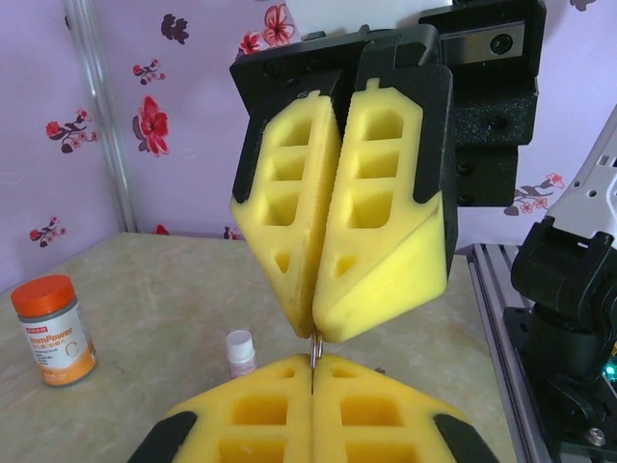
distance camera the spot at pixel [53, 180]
~27.2 in
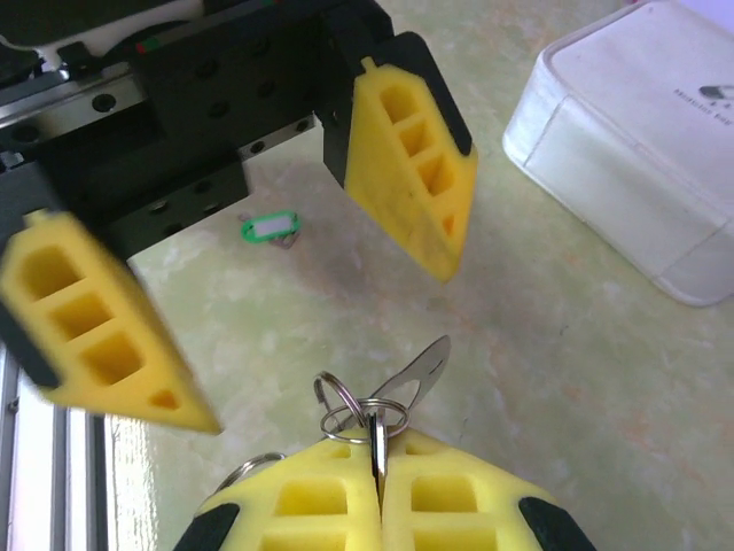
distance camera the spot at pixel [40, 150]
~4.7 in
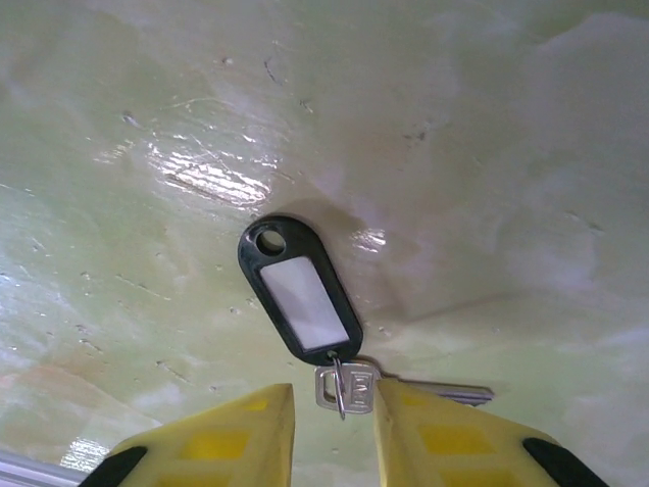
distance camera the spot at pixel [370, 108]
~3.1 in
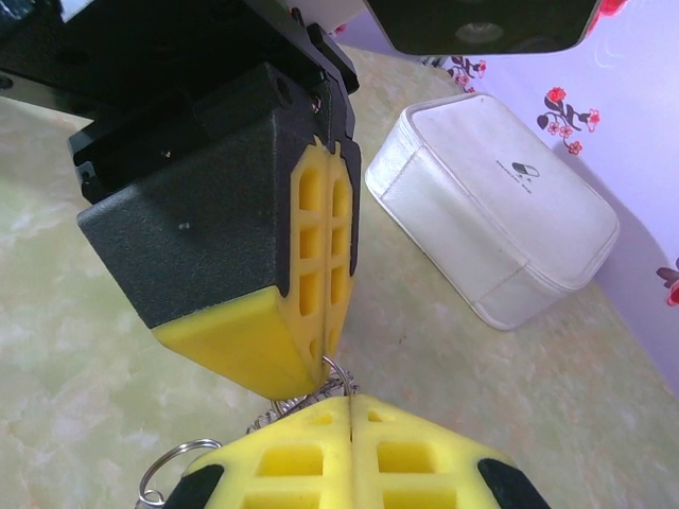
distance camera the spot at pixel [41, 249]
~11.5 in
